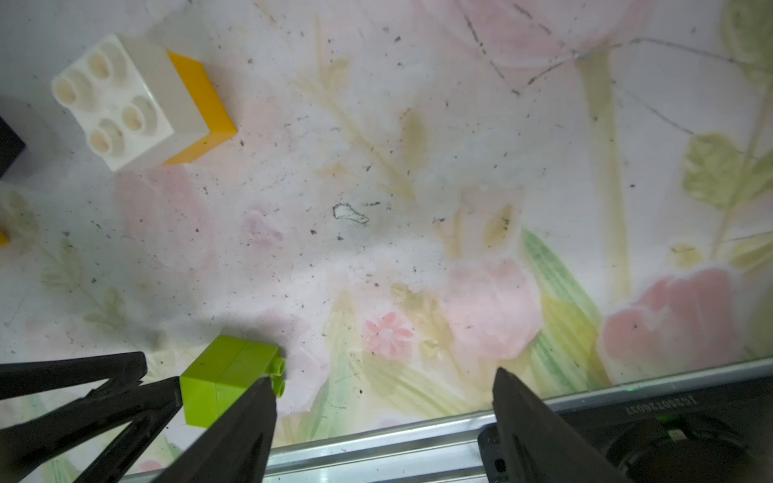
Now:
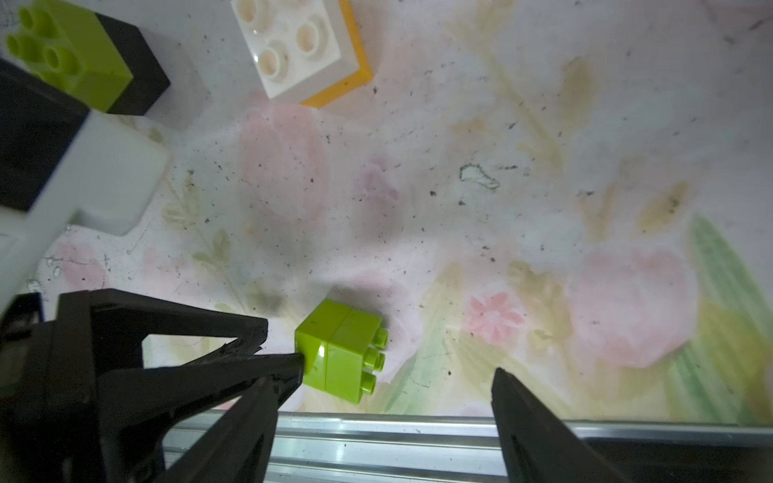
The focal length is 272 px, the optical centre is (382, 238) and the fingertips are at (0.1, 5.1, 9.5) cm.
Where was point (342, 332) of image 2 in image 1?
[234, 368]
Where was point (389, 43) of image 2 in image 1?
[247, 100]
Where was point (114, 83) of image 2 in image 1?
out of view
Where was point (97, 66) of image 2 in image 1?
out of view
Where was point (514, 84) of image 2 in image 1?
[363, 132]
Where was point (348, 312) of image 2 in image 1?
[241, 348]
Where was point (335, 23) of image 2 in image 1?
[166, 98]
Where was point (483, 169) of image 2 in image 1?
[352, 207]
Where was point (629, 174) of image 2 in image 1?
[468, 202]
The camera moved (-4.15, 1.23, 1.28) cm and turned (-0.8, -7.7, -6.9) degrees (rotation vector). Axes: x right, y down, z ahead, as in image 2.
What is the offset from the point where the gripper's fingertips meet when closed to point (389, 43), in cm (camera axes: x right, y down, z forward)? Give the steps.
In image 1: (247, 100)
Lens distortion: small
With the camera's turn undone = (247, 100) rotated by (0.8, 7.7, 6.9) degrees = (306, 90)
Shift in x = 306 − 389 = -83 px
Pixels from centre = 306 − 382 = -76 px
Depth = (focal length × move right − pixels from centre × move ahead) / shift = (272 × (-4.15) − (-76) × 1.28) / (-83) = (-1128.8 − (-97.28)) / (-83) = -1031.52 / (-83) = 12.4 cm
Right of the camera ≈ 0.3 cm
Down from the camera ≈ -8.3 cm
From the fingertips = (right, down, depth) − fingertips = (0.3, -8.3, 12.4) − (0.1, 5.1, 9.5) = (0.2, -13.4, 2.9) cm
If I closed now, would that point be between the fingertips? no
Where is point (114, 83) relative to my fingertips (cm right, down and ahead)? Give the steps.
In image 1: out of view, so can't triangulate
Depth by eye ≈ 13.2 cm
Right of the camera ≈ -13.1 cm
Down from the camera ≈ -7.1 cm
From the fingertips = (right, down, depth) − fingertips = (-13.1, -7.1, 13.2) − (0.1, 5.1, 9.5) = (-13.2, -12.2, 3.7) cm
If I closed now, would that point be between the fingertips? no
